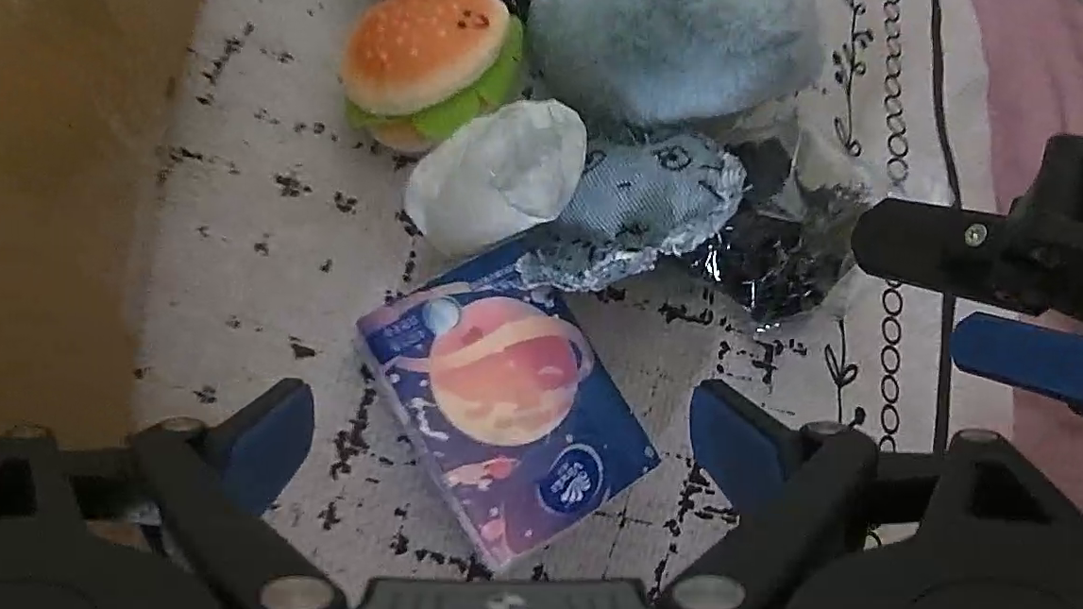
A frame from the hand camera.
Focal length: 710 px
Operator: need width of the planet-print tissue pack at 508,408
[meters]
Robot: 0.049 meters or so.
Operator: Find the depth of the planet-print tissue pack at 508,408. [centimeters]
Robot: Looks like 15.9 centimeters.
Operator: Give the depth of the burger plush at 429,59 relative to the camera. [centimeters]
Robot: 18.3 centimeters, roughly.
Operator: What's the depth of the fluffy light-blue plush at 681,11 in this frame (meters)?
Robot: I'd estimate 0.179 meters.
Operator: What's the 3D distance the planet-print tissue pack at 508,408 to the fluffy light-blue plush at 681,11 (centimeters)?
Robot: Roughly 11.1 centimeters.
